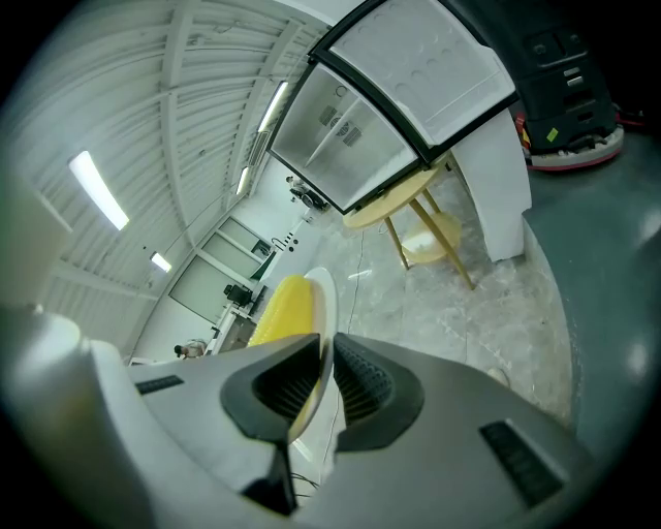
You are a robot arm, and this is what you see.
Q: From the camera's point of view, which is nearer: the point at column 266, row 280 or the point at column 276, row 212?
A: point at column 266, row 280
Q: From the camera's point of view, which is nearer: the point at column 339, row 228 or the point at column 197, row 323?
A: point at column 339, row 228
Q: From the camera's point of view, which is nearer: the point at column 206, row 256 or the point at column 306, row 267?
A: point at column 306, row 267
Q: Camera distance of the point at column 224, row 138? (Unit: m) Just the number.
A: 2.29
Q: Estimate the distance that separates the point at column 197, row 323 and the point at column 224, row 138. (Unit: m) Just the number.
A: 4.98
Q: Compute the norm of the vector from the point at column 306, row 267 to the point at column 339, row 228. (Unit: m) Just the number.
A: 0.97
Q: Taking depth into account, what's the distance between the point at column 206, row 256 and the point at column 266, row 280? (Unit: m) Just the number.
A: 3.33
